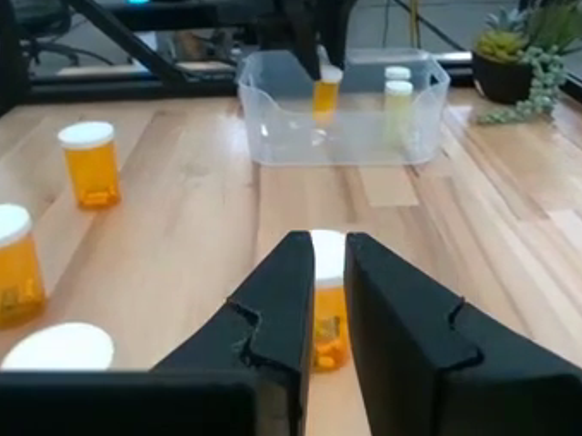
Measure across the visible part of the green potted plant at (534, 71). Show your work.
Physical size ≈ 12.7 cm
Endpoints: (527, 11), (539, 114)
Apparent size = √((539 − 527)² + (114 − 11)²) = 104 px
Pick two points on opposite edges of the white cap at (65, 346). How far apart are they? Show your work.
Physical size ≈ 3.9 cm
Endpoints: (14, 346), (112, 346)
Apparent size = 112 − 14 = 98 px
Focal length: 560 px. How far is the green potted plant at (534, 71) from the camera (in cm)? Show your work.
Depth = focal length × physical size / apparent size = 560 × 12.7 / 104 = 68.4 cm
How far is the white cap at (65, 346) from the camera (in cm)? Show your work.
Depth = focal length × physical size / apparent size = 560 × 3.9 / 98 = 22.3 cm
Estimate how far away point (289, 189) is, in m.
0.499
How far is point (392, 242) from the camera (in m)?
0.414
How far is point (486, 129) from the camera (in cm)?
61.0
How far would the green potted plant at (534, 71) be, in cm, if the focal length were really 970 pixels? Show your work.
Depth = focal length × physical size / apparent size = 970 × 12.7 / 104 = 118.5 cm
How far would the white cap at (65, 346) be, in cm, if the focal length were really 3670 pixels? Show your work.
Depth = focal length × physical size / apparent size = 3670 × 3.9 / 98 = 146.1 cm
